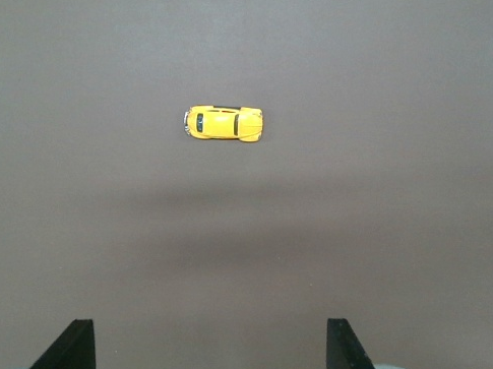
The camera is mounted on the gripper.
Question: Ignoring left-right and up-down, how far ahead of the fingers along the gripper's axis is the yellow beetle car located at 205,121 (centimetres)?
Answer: approximately 38.3 cm

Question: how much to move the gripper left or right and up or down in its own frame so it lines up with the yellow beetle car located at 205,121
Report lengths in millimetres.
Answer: left 33 mm, up 103 mm

